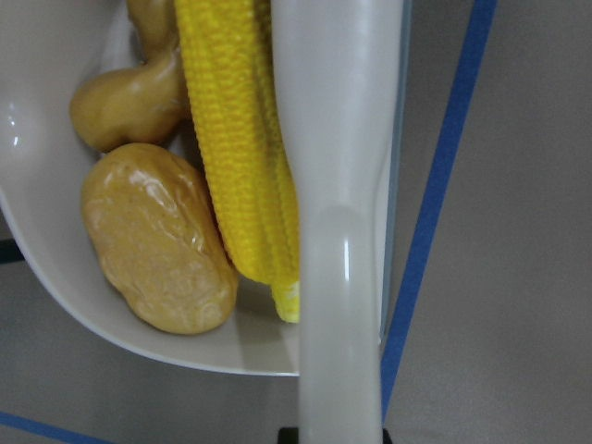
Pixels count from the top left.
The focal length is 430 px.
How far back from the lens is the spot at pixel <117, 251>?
18.6 cm
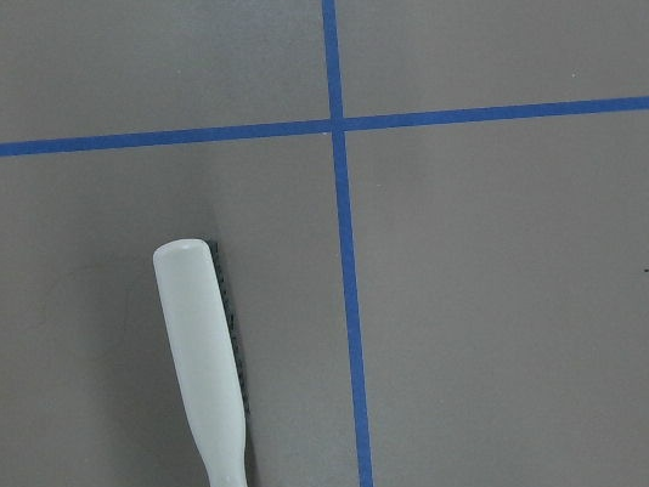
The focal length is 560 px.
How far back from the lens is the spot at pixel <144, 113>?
42.6 cm
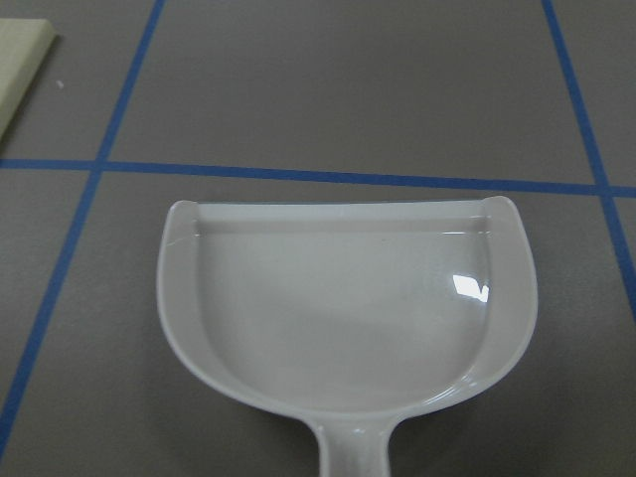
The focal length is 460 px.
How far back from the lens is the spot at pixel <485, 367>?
28.1 cm
